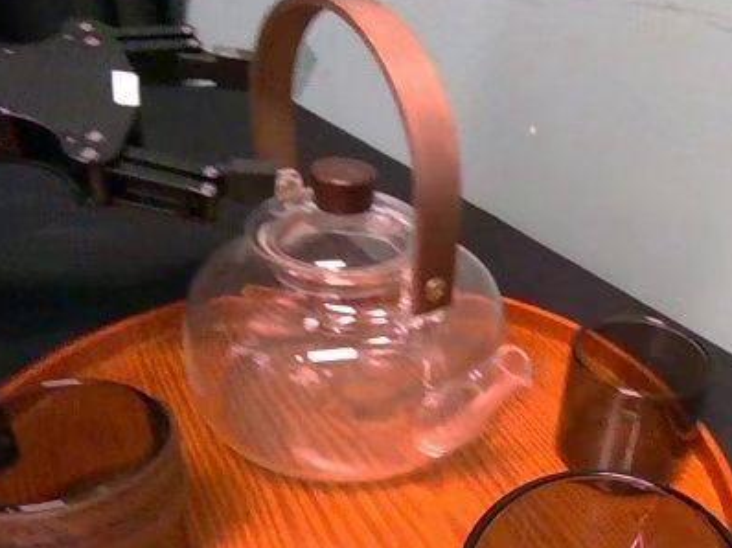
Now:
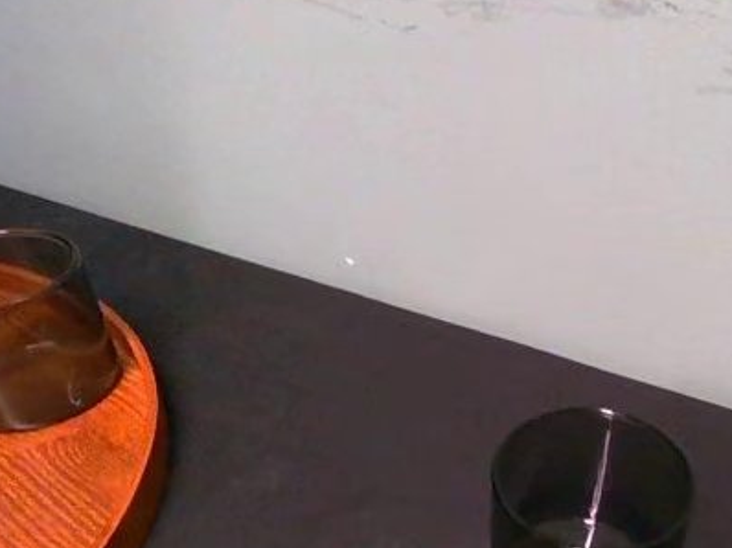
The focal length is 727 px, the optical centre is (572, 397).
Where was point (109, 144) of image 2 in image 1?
[661, 240]
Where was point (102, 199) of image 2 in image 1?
[626, 280]
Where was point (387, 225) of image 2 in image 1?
out of view
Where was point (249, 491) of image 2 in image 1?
out of view
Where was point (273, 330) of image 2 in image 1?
out of view
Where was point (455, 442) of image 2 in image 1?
out of view
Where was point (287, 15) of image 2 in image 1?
out of view
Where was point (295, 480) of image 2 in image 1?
out of view
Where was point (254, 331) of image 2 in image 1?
out of view
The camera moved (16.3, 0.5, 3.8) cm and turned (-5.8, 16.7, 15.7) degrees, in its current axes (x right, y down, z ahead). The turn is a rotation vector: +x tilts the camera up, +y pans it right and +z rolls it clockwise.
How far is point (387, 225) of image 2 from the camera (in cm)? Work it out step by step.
Same point in image 1: out of view, so can't triangulate
Depth ≈ 39.8 cm
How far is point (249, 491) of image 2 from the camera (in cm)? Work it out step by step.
Same point in image 1: out of view, so can't triangulate
Depth ≈ 29.7 cm
